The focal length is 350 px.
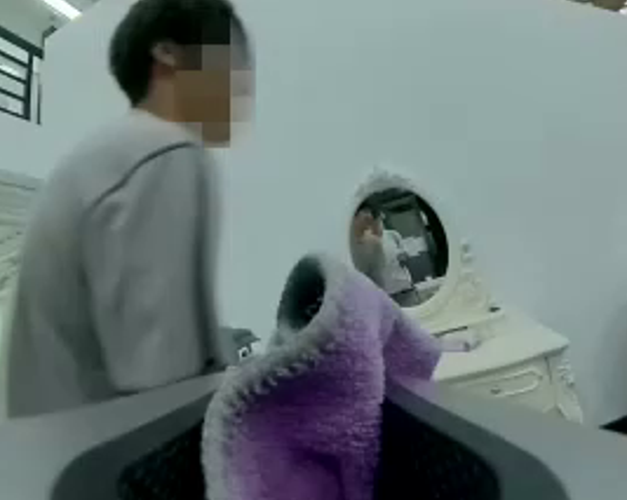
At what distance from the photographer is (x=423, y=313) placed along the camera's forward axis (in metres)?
1.644

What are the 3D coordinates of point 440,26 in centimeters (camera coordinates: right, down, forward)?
(69.3, -119.6, 163.5)

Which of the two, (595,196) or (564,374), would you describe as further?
(595,196)

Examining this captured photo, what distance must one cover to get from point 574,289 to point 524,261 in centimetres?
29.0

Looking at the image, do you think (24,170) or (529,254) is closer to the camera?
(529,254)

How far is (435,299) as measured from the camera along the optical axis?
1.633m

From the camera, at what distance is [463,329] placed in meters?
1.486

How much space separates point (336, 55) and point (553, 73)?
3.845 ft

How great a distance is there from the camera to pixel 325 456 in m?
0.088

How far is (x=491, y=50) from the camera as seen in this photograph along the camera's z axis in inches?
61.95

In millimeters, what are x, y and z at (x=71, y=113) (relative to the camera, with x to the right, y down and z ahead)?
(-1854, -995, 2280)

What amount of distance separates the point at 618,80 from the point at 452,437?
90.05 inches

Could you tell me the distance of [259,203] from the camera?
1845mm

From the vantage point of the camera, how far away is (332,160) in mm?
1751

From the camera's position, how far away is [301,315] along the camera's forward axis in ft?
0.363

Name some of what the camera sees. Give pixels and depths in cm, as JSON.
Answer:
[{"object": "cloth", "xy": [311, 484], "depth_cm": 8.8}]

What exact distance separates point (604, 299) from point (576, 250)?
288mm

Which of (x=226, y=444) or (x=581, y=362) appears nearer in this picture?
(x=226, y=444)
